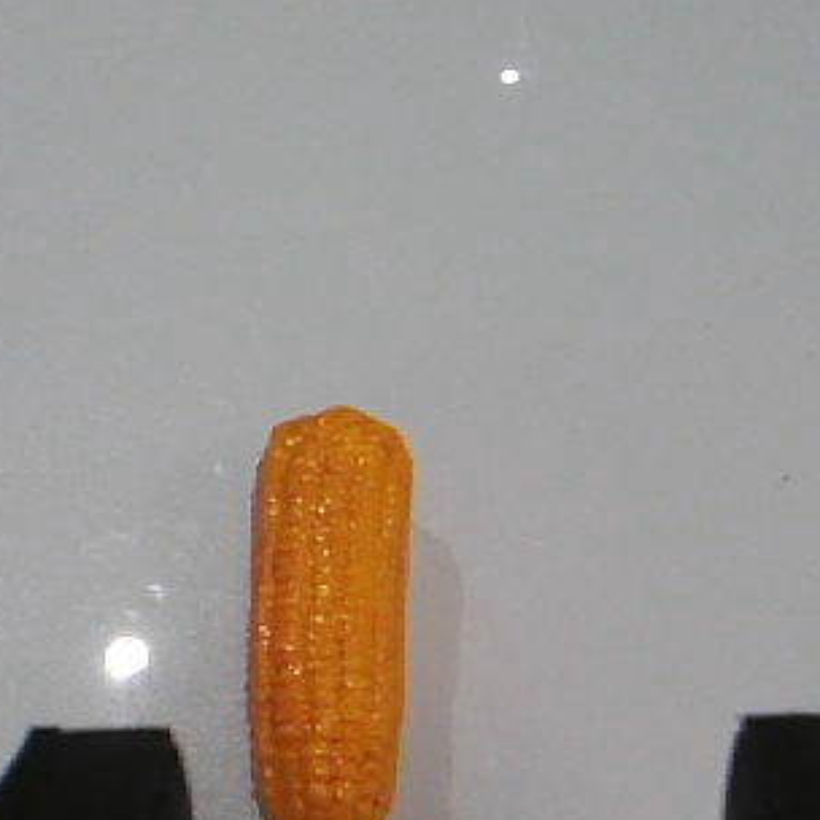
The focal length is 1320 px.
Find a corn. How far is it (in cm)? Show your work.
Pixel: (335, 465)
Opposite edges: (252, 644), (403, 649)
Size in the image = √((403 - 252)² + (649 - 644)²) = 151 px
Physical size ≈ 4.0 cm
Depth = focal length × physical size / size in the image = 1320 × 4.0 / 151 = 35.0 cm
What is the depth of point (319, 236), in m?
0.489
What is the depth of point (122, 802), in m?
0.100
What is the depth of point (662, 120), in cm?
51.8
